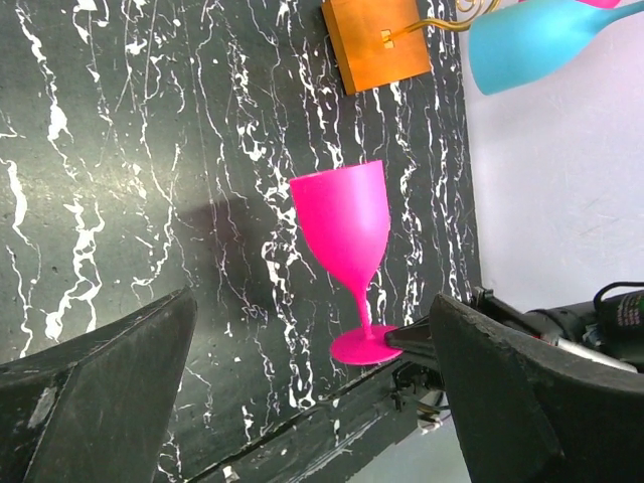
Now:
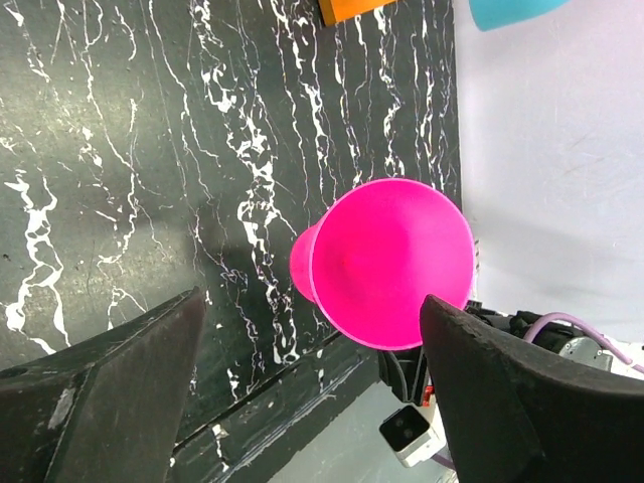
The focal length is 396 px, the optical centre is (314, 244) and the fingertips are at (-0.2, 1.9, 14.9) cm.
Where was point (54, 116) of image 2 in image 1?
[112, 152]
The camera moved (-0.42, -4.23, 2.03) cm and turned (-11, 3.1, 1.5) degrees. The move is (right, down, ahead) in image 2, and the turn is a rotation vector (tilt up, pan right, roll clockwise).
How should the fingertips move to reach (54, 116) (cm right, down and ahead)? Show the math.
In image 1: (112, 152)
Lens distortion: small
With the camera's turn undone = (112, 152) rotated by (11, -3.1, -1.5) degrees = (66, 69)
Shift in y = 69 - 116 = -47 px
Pixels from centre = 69 - 244 = -175 px
Depth = (focal length * move down - pixels from centre * move ahead) / shift = (396 * (-4.23) - (-175) * 2.03) / (-47) = (-1675.08 - (-355.25)) / (-47) = -1319.83 / (-47) = 28.1 cm
Right of the camera ~ -18.7 cm
Down from the camera ~ -9.2 cm
Offset = (right, down, depth) - fingertips = (-18.7, -9.2, 28.1) - (-0.2, 1.9, 14.9) = (-18.5, -11.1, 13.2) cm
Between the fingers? no
